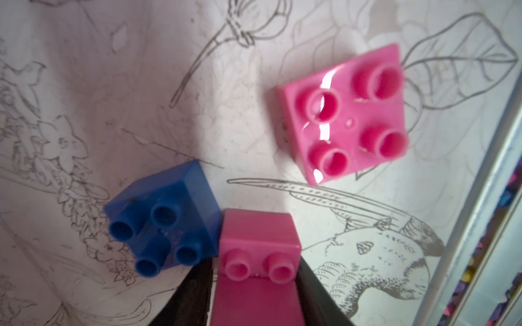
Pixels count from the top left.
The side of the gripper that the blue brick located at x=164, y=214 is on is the left.
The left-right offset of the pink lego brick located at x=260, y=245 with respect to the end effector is 0.1 in right.
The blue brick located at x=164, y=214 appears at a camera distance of 2.6 in.
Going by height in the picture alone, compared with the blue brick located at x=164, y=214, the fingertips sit lower.
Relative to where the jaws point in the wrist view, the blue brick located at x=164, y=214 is 1.7 in up.
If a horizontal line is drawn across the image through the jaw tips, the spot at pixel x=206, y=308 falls below it.
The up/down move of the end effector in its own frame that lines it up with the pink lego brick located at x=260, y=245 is 1.1 in up.
